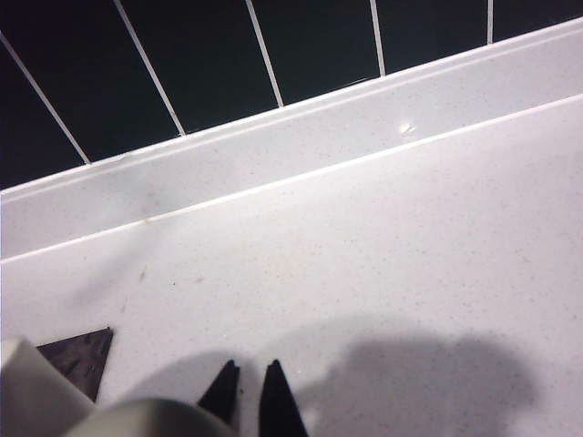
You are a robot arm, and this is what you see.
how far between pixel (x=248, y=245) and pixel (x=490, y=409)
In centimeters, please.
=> around 17.4 cm
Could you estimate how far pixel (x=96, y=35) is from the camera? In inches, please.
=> around 10.5 in
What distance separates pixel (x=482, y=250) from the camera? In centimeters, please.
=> around 23.2 cm
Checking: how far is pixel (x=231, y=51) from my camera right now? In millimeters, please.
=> around 283 mm
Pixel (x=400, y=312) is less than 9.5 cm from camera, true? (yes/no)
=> no
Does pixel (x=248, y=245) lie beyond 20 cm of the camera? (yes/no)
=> yes
